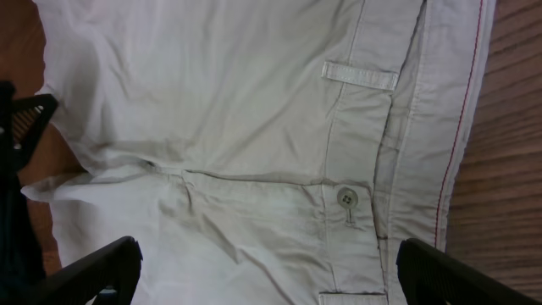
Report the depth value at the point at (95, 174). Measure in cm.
38.6 centimetres

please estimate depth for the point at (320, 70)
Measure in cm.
23.4 centimetres

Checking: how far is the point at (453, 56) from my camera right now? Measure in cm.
19.0 centimetres

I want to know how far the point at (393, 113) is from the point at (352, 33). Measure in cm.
7.2 centimetres

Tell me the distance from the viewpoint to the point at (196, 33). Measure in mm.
292 millimetres

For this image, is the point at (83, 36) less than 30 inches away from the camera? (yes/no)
Yes

